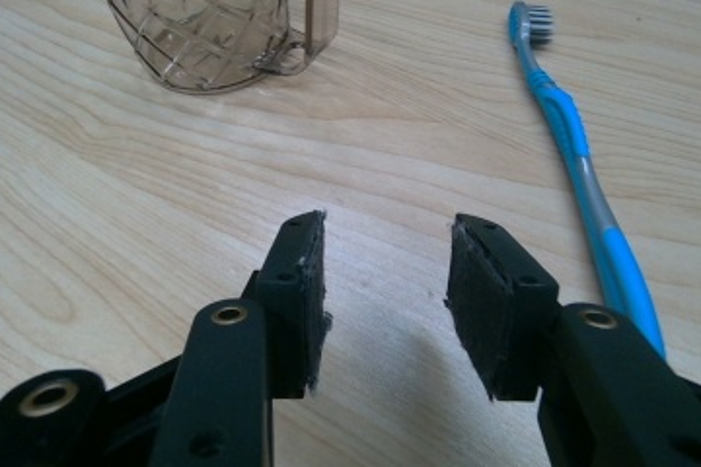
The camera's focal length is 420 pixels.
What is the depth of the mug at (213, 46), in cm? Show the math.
Real size: about 7.8 cm
Opposite edges: (133, 46), (324, 46)
Size in the image = 324 - 133 = 191 px
Depth = focal length * real size / size in the image = 420 * 7.8 / 191 = 17.2 cm
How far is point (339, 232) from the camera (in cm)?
14.3
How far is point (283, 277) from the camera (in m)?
0.075
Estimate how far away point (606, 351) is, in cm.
6.0
